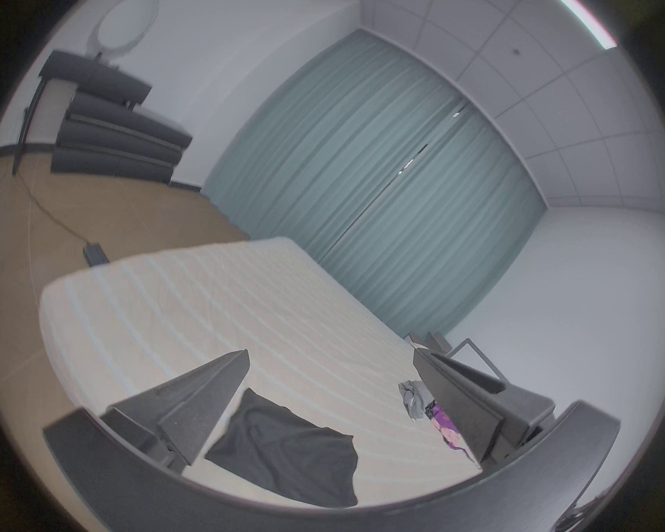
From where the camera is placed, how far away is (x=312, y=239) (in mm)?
1737

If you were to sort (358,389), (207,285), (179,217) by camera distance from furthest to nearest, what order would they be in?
(179,217), (358,389), (207,285)

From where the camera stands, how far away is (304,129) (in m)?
1.51

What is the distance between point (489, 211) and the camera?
1496 millimetres

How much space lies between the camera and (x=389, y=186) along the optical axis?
1565 mm

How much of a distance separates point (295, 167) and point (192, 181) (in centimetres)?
117.0

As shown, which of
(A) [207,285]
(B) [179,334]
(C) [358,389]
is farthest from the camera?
(C) [358,389]

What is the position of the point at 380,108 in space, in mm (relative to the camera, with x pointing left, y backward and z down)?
(-488, -1397, -1572)

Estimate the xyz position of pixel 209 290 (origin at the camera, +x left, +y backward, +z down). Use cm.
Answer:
(35.2, -45.4, 6.9)

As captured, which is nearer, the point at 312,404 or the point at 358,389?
the point at 312,404

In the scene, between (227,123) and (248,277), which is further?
(227,123)

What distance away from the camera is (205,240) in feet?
4.13

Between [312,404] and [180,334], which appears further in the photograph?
[312,404]

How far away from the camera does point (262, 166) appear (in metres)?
1.63

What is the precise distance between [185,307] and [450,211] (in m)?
2.05

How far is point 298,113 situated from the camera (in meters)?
1.48

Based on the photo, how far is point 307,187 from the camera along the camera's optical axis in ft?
5.38

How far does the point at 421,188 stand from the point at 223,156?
2.13 metres

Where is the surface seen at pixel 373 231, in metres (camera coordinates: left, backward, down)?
(-0.394, -1.672, -0.333)

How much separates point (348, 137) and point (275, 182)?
2.767 feet

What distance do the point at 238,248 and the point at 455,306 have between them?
213.5 cm

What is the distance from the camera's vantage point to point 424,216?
1591mm

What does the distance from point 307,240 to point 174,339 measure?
5.000 feet
